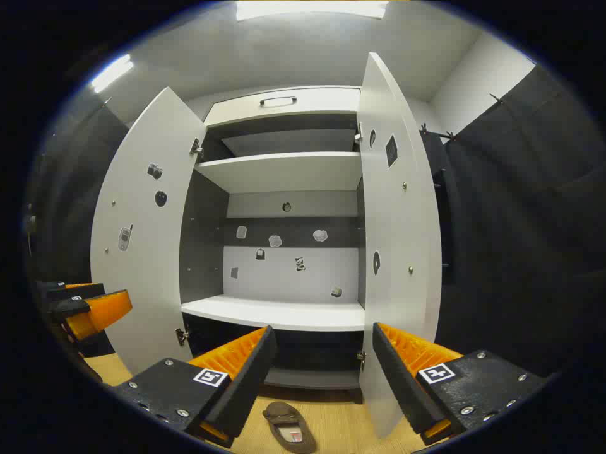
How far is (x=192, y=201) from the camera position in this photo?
49.3 cm

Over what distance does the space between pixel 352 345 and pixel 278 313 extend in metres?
0.321

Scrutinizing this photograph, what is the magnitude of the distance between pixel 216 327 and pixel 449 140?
5.032ft

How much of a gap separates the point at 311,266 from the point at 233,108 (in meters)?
0.637

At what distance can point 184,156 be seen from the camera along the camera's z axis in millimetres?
419

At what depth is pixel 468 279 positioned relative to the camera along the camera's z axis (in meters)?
0.638

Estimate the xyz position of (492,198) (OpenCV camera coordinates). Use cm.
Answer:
(80.0, -14.7, 56.3)

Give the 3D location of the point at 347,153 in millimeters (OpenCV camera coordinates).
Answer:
(104, -202, 447)

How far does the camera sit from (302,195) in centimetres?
69.5

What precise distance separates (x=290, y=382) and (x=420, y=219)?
48.7 cm

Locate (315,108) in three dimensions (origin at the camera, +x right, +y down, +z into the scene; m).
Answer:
(0.027, -0.368, 0.457)

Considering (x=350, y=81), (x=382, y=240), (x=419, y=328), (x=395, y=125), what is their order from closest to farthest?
(x=419, y=328) < (x=395, y=125) < (x=382, y=240) < (x=350, y=81)

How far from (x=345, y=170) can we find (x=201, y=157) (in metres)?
0.415

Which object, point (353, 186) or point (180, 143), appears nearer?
point (180, 143)

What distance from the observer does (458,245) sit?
69.3cm

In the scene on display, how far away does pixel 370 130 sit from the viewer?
32.4 cm

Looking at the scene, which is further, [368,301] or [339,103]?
[339,103]

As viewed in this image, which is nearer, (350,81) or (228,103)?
(228,103)

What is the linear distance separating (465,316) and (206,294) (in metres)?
1.049

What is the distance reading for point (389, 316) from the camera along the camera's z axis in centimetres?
21.0

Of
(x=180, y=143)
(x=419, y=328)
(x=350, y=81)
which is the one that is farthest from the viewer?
(x=350, y=81)

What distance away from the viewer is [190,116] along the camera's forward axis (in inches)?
15.67

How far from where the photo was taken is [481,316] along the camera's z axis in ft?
1.662
